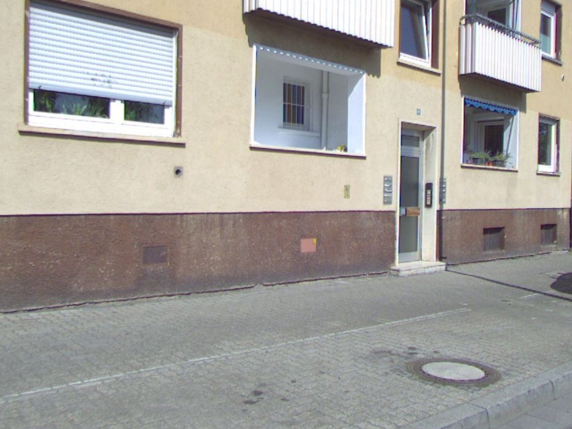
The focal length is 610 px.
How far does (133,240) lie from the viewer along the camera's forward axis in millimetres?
7188

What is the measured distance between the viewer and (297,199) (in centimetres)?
908

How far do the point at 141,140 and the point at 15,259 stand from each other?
1954 mm

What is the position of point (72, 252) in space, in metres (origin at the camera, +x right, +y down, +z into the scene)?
(-2.35, 0.40, 6.66)

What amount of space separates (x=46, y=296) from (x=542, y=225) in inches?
488

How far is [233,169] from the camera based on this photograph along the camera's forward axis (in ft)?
27.0

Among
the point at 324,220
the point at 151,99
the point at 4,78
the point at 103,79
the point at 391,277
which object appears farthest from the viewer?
the point at 391,277

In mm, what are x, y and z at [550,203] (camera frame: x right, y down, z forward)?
(6624, -279, 15449)

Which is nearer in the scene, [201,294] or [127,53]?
[127,53]

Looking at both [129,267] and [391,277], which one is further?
[391,277]

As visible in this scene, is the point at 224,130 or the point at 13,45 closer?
the point at 13,45

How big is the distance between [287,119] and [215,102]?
293 cm

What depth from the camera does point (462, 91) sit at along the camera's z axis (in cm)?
1227

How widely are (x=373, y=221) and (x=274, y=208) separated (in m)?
2.36

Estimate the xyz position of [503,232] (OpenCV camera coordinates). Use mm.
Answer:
(4935, 387, 13991)

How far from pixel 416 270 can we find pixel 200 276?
4.65m

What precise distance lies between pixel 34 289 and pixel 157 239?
1.59 m

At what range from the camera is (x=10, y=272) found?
6182 millimetres

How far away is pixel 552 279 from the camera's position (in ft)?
35.0

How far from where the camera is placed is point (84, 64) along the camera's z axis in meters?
6.75

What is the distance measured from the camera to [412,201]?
12.5 m

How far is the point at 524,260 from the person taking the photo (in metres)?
13.5

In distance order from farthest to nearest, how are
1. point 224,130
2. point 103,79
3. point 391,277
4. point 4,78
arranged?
1. point 391,277
2. point 224,130
3. point 103,79
4. point 4,78
